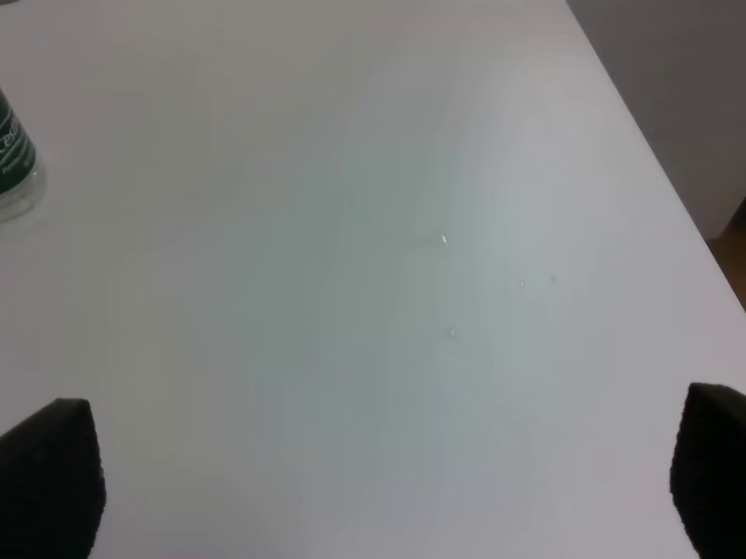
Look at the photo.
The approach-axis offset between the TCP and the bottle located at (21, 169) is 35 centimeters.
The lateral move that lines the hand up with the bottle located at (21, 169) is 22 centimeters to the left.
